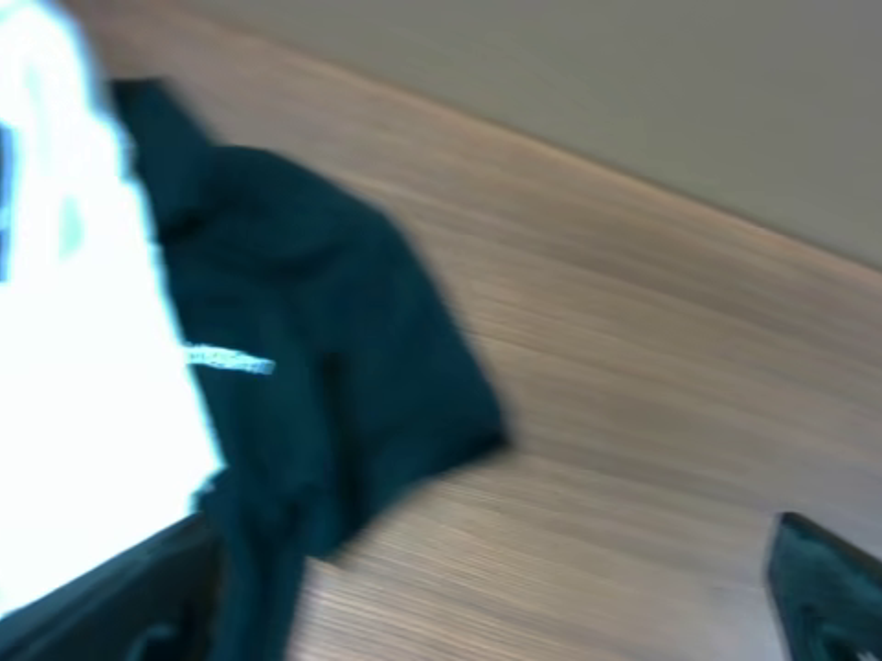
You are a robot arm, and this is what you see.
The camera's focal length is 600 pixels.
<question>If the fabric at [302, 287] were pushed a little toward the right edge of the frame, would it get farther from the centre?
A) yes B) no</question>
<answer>B) no</answer>
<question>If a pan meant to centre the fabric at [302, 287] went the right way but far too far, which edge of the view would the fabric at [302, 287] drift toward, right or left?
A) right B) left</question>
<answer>A) right</answer>
